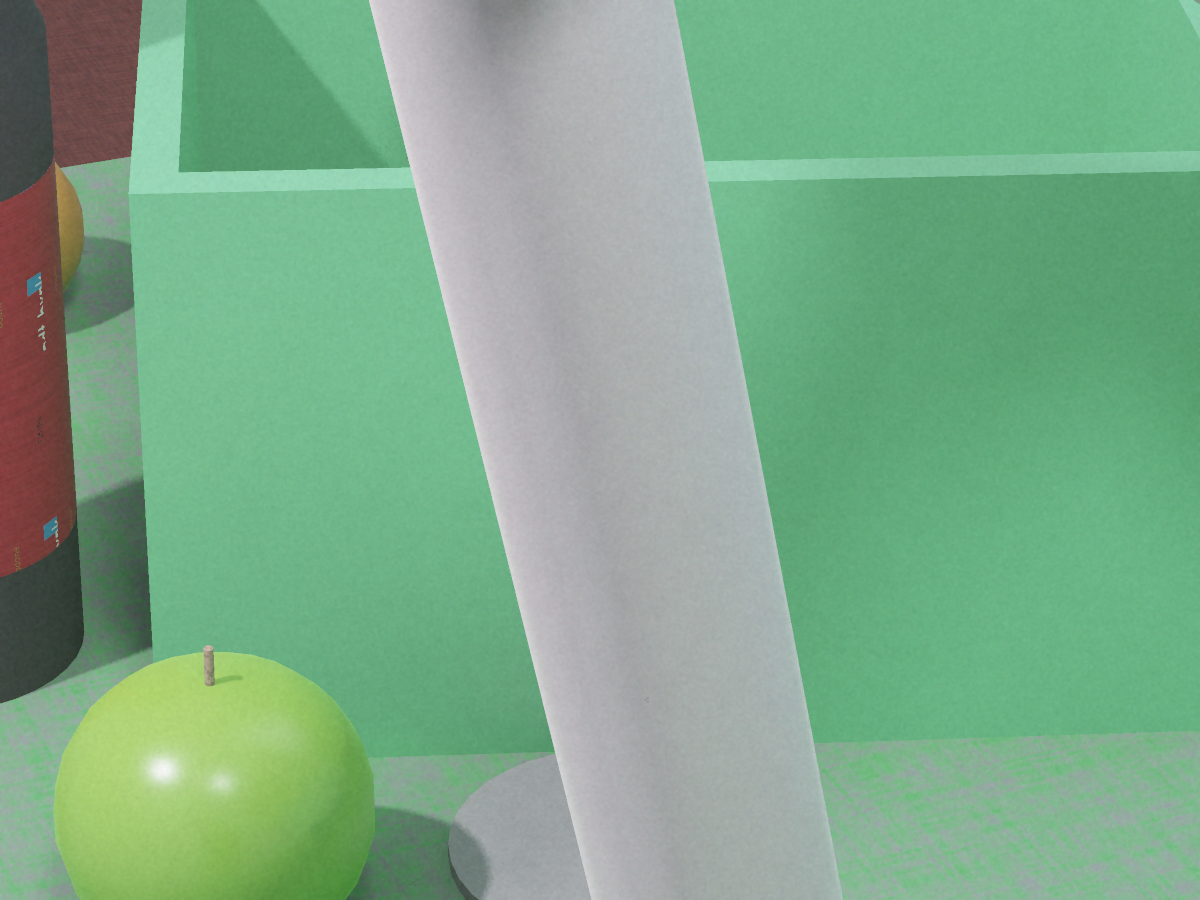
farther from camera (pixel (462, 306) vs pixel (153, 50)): pixel (153, 50)
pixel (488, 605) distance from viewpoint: 1.008 metres
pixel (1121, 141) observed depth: 1.139 metres
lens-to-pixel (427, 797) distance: 1.012 metres
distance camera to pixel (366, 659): 1.013 metres
